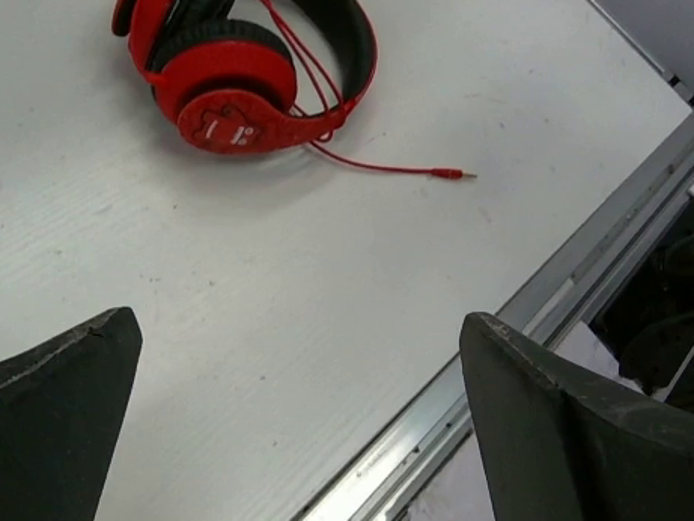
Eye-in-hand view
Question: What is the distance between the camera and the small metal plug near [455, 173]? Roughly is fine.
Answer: Approximately 0.46 m

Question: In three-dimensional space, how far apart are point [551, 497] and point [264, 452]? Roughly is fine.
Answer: Approximately 0.26 m

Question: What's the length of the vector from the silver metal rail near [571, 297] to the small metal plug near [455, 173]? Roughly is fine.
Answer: Approximately 0.13 m

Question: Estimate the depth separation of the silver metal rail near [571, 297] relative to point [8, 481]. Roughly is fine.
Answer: Approximately 0.38 m

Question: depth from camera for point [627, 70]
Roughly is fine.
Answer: Approximately 0.61 m

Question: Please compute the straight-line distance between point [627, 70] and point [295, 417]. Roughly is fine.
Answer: Approximately 0.50 m

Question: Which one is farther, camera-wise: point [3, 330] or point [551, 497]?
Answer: Point [3, 330]

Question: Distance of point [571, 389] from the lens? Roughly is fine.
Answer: Approximately 0.09 m

